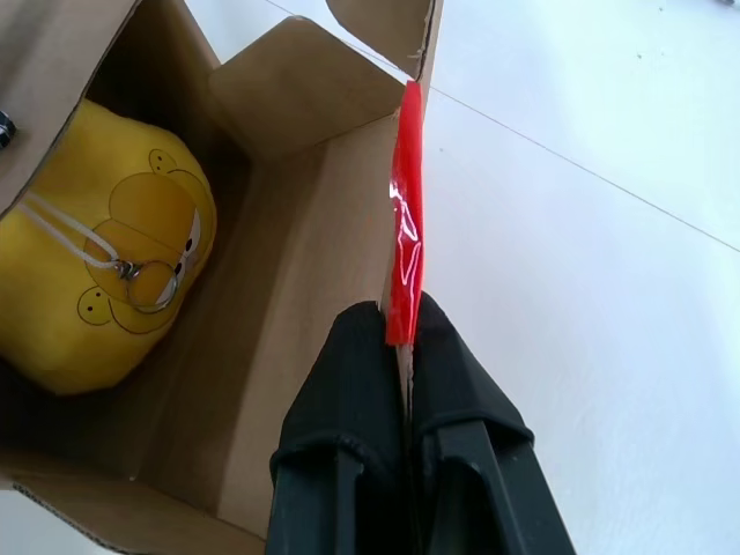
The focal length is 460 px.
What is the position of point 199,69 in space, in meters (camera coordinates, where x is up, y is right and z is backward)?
(0.080, -0.062, -0.174)

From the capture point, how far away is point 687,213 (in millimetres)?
265

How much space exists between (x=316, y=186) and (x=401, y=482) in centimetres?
14.7

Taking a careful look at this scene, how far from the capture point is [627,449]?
0.671ft

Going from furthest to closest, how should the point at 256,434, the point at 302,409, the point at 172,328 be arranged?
1. the point at 172,328
2. the point at 256,434
3. the point at 302,409

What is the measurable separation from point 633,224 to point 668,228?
0.91 inches

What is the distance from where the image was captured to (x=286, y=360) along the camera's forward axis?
0.15m

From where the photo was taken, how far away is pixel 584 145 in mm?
274

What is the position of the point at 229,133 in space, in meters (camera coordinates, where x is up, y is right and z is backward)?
(0.065, -0.059, -0.205)

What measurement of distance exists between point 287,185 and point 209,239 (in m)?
0.04

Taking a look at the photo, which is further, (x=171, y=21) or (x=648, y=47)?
(x=648, y=47)

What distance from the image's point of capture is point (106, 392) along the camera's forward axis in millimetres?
184

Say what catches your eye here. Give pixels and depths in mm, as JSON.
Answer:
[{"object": "red tape", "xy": [406, 231], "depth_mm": 69}]

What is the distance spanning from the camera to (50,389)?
0.15 metres

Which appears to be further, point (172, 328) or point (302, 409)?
point (172, 328)

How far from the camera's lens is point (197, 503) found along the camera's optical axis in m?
0.14

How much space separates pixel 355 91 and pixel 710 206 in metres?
0.24

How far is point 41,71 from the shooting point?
0.10 m
